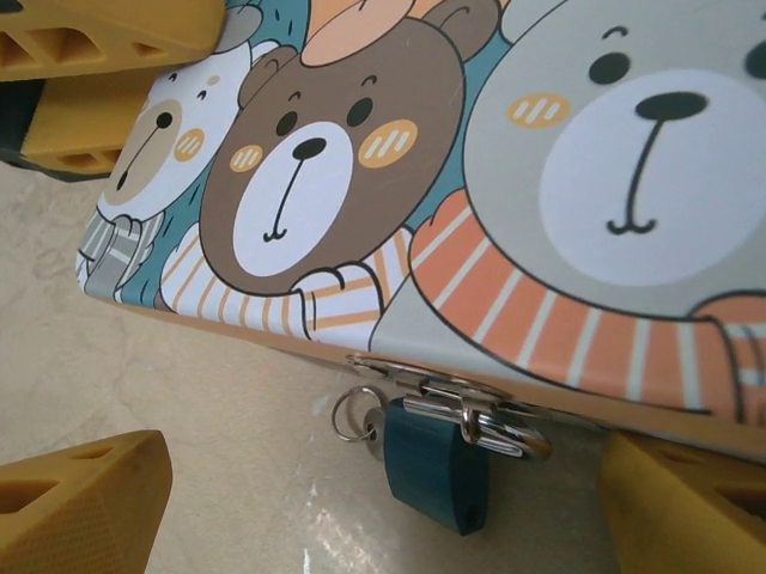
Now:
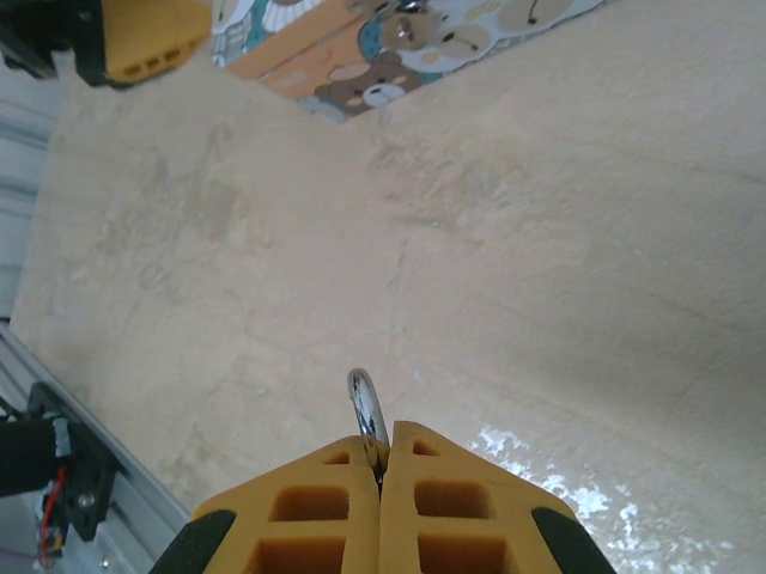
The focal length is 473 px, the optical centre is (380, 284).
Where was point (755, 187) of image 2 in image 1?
out of view
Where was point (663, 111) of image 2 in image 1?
out of view
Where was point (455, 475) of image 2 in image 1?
on the gripper
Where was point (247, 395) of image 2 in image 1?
hidden
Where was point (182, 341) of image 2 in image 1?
[44, 362]
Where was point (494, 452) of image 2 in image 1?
out of view
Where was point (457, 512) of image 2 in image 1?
on the gripper
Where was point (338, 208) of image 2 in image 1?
hidden
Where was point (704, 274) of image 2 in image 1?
out of view
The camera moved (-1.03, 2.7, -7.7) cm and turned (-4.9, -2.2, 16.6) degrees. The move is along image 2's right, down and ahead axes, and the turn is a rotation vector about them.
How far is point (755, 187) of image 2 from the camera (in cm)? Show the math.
In image 1: out of view, so can't triangulate
Estimated depth: about 14.4 cm
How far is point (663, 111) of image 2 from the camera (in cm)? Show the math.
In image 1: out of view, so can't triangulate
Estimated depth: about 16.2 cm
